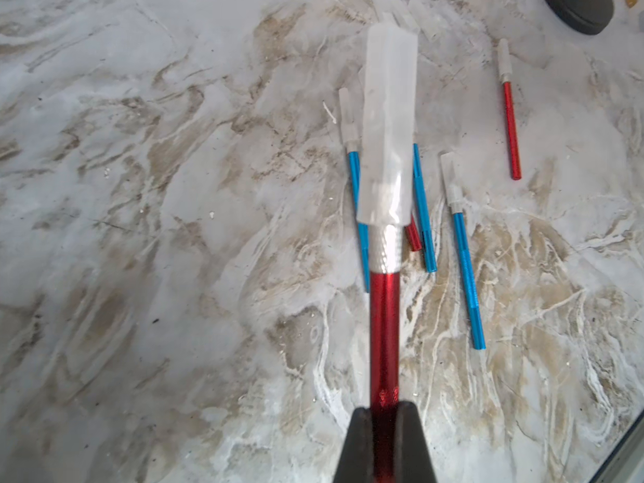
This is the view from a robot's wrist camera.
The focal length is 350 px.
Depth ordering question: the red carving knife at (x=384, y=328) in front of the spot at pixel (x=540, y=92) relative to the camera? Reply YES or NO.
YES
